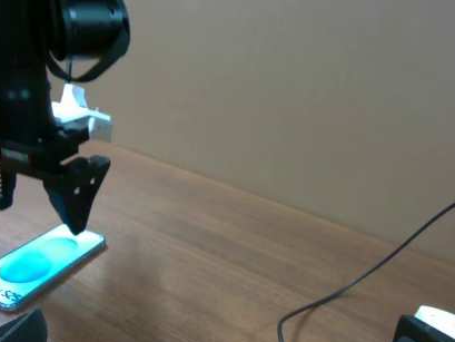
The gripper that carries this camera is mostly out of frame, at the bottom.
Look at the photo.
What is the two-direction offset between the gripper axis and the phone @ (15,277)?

Left: 20.6 cm, down: 14.8 cm

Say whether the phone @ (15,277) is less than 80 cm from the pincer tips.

Yes

